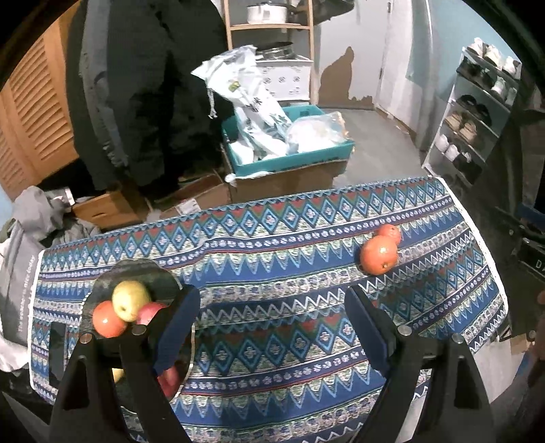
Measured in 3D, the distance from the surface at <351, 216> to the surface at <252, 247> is 188 mm.
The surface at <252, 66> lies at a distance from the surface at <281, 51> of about 260 mm.
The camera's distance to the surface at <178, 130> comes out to 530 mm.
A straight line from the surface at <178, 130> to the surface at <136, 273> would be 445 mm long.
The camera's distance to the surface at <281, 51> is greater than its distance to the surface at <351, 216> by 222 mm.
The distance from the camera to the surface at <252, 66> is 469 mm.
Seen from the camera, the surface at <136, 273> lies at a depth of 283 mm.
